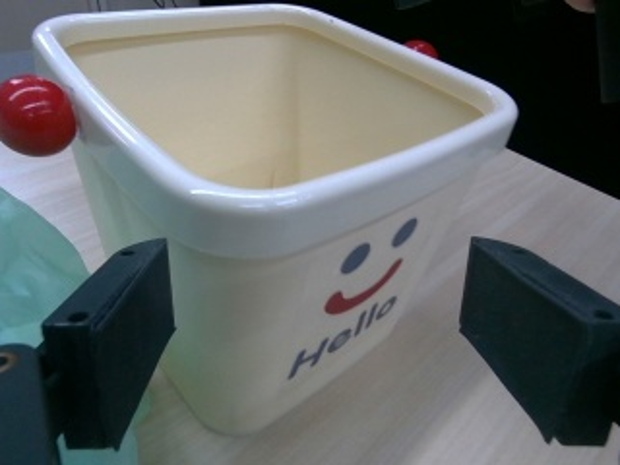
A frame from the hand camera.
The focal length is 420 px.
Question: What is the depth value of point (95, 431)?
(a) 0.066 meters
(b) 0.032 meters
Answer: a

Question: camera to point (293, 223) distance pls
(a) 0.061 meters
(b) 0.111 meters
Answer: b

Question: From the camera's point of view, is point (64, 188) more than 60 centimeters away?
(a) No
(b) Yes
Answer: a

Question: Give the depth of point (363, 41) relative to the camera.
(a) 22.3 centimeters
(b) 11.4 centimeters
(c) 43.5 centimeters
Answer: a

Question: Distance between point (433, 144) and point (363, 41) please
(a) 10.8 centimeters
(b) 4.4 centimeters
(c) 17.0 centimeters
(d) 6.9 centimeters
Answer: a

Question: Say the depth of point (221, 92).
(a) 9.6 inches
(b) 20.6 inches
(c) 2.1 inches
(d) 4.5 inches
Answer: a

